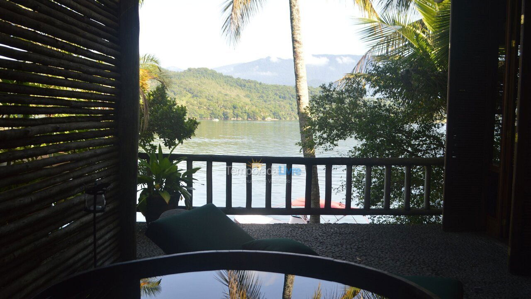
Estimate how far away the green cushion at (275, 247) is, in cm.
164.5
